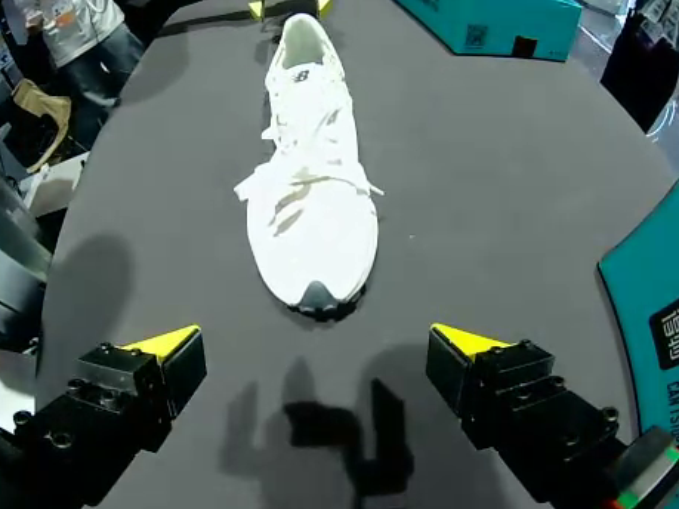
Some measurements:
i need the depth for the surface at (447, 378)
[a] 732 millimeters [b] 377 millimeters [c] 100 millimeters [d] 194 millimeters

c

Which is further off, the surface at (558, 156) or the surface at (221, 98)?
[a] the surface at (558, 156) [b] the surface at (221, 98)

b

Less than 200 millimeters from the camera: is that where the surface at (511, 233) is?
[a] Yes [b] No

b

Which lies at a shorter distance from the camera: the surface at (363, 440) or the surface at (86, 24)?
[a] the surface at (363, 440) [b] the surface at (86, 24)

a

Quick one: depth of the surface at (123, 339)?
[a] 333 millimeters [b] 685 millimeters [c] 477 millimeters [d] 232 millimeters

d

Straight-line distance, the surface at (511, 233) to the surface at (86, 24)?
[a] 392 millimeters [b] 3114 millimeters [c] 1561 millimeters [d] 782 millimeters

c

